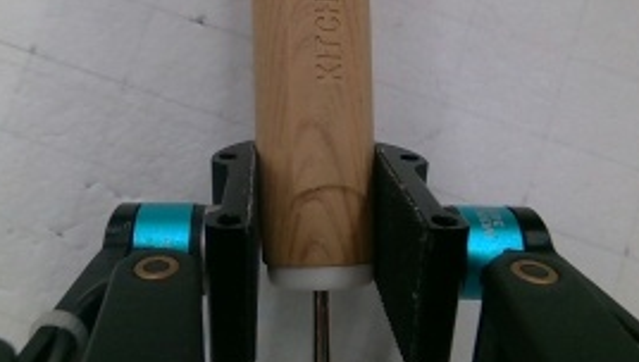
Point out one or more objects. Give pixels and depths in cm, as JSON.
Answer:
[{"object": "handle", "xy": [313, 55], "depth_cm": 8.5}]

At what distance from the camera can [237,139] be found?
11.5 cm

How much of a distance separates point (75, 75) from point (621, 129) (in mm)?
125

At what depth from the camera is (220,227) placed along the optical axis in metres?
0.070

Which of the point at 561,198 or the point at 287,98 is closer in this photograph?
the point at 287,98

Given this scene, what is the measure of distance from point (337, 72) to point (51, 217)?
0.240ft

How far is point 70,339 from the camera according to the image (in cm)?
6.1

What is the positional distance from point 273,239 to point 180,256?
0.061 ft

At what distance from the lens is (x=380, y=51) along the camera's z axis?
0.119m

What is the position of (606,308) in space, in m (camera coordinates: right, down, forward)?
(0.034, 0.015, 0.065)

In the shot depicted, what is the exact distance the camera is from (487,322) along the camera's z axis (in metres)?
0.073

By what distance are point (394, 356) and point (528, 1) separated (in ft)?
0.282

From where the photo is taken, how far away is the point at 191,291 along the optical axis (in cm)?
6.2

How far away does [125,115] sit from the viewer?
0.372ft

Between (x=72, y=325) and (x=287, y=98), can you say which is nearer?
(x=72, y=325)

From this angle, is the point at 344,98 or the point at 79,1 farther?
the point at 79,1

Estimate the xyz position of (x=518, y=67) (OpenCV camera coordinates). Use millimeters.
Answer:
(45, -26, 122)

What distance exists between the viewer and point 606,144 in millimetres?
122
